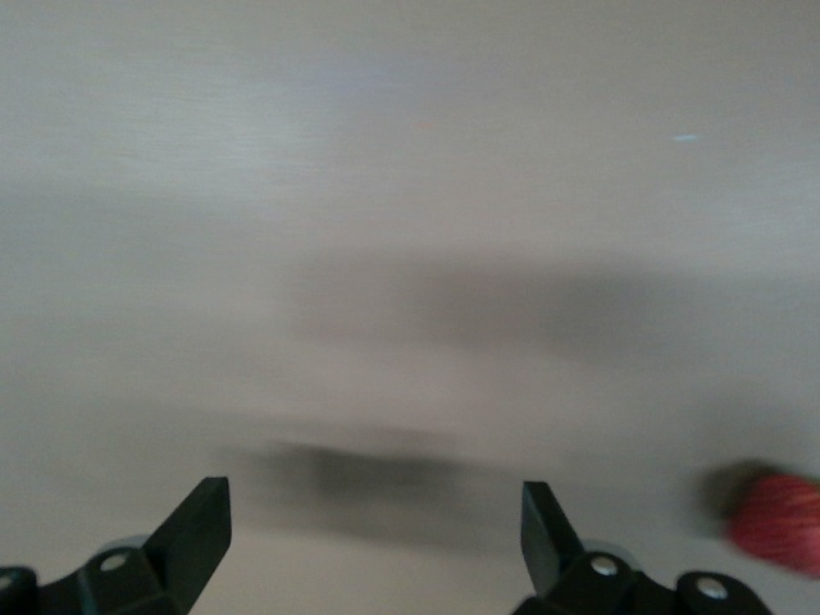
Q1. offset fingertips→the strawberry, gripper frame, all three axes
No need to be exact. Write numbers in words.
A1. Right: one hundred thirty-two millimetres, then down: ten millimetres, then back: three millimetres

